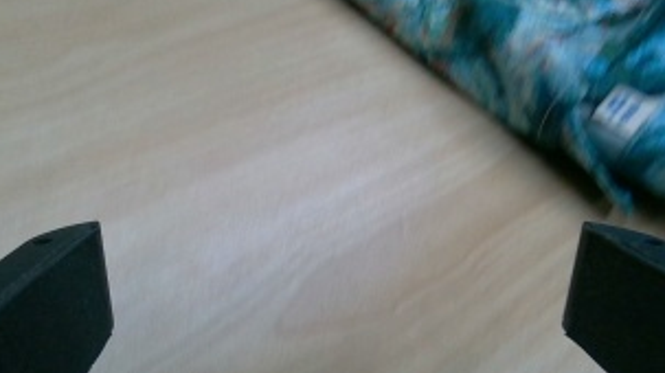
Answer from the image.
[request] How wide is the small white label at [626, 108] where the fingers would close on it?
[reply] around 1.5 cm
